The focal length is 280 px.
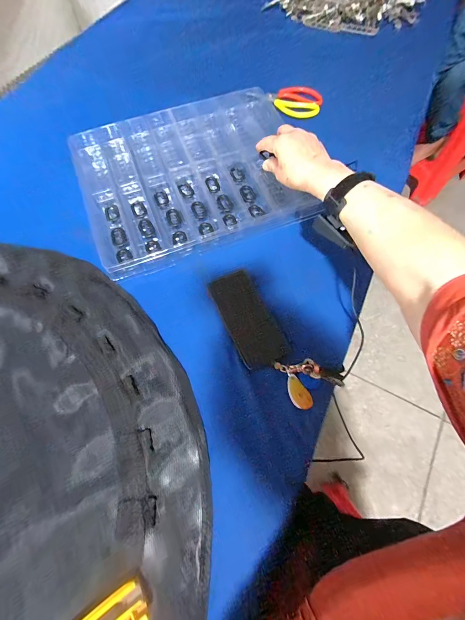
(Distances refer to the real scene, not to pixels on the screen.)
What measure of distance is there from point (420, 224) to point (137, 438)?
441 mm

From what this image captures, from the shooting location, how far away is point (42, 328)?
18.07 inches

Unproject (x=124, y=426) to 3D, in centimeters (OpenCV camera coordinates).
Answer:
(-15.4, 16.7, 39.3)

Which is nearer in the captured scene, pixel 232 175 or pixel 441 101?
pixel 232 175

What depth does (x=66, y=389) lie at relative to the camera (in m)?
0.43

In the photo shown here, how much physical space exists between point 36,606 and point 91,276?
17.47 inches

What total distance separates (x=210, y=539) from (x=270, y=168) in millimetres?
569

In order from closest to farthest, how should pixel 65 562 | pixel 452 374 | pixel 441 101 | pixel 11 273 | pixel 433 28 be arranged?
pixel 452 374
pixel 65 562
pixel 11 273
pixel 433 28
pixel 441 101

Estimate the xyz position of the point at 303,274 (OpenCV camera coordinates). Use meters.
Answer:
(0.130, -0.065, 0.501)

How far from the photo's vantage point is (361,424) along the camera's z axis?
1.05 metres

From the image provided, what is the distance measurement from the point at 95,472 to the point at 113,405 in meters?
0.09

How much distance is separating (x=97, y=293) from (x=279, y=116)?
59.1 centimetres

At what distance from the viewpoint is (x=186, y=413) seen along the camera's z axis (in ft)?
1.32

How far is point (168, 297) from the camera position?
47.8cm

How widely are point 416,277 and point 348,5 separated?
105.8 centimetres

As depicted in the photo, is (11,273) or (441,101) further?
(441,101)

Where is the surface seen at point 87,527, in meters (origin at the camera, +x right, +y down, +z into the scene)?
(-0.187, 0.281, 0.356)

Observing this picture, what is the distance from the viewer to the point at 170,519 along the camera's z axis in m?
0.35

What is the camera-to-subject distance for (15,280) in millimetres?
507

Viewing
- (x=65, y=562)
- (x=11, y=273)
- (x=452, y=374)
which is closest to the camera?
(x=452, y=374)

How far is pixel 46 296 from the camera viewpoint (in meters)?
0.49

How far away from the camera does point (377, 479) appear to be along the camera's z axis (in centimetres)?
100.2

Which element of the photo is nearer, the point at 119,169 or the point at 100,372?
the point at 100,372
